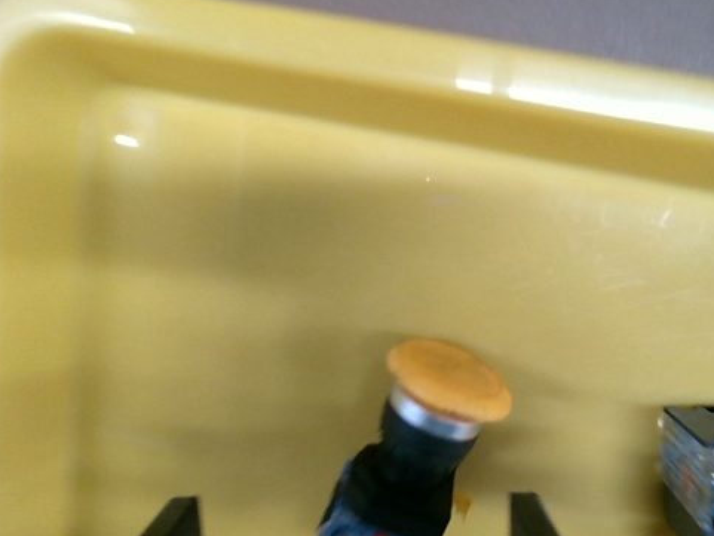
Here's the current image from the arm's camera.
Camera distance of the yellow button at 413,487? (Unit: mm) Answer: Roughly 164 millimetres.
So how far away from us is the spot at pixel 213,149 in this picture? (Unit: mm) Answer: Roughly 187 millimetres.
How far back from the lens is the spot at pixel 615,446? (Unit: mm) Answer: Roughly 177 millimetres.
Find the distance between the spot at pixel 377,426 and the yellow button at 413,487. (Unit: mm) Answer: Roughly 31 millimetres.
